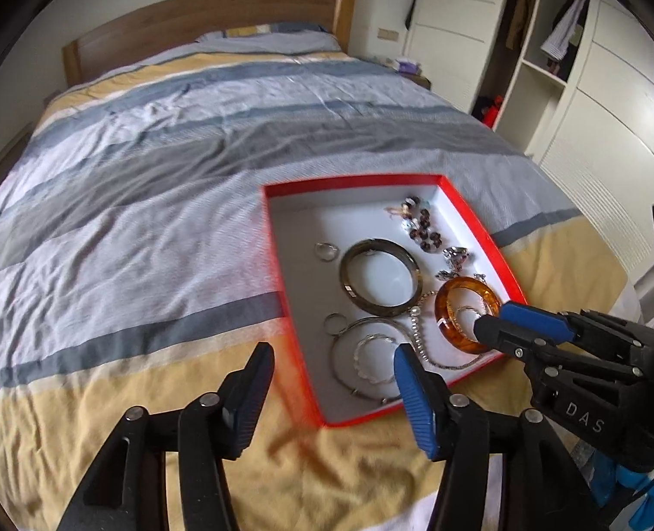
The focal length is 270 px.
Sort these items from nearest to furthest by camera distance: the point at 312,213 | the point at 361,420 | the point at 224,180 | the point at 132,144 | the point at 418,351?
the point at 361,420 < the point at 418,351 < the point at 312,213 < the point at 224,180 < the point at 132,144

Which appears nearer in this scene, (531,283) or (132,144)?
(531,283)

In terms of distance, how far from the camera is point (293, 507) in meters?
0.115

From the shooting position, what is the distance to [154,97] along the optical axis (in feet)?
1.934

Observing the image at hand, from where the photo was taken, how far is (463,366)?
0.193m

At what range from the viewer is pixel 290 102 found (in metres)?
0.504

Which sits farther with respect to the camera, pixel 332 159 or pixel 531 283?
pixel 332 159

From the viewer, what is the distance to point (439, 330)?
21.1 centimetres

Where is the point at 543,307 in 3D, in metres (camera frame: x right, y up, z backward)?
(0.249, -0.045, -0.229)

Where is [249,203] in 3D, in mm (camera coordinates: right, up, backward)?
(-85, 68, -279)

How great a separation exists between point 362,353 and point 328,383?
3.6cm

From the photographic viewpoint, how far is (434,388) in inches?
3.01

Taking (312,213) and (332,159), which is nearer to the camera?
(312,213)

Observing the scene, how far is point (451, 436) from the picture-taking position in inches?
2.18

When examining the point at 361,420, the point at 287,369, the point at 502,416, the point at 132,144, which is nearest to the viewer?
the point at 502,416

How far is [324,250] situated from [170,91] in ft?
2.744

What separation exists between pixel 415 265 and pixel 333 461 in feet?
0.590

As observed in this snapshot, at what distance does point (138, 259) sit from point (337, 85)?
2.260 ft

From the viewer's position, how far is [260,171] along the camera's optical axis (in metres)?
0.316

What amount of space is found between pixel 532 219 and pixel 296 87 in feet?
2.062

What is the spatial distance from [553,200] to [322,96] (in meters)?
0.561

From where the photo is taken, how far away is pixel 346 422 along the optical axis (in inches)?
5.26

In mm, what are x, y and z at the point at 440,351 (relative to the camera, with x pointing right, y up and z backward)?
(95, -71, -200)
